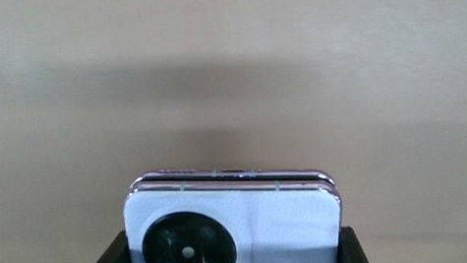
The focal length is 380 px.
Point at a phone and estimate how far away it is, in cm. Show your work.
Position in the image: (234, 247)
Edges: (131, 253), (336, 253)
Size in pixels = 336 - 131 = 205 px
Physical size ≈ 7.1 cm
Distance = focal length * physical size / size in pixels = 380 * 7.1 / 205 = 13.2 cm
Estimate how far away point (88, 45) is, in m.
0.29
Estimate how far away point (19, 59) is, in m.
0.30
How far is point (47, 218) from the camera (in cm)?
31.0
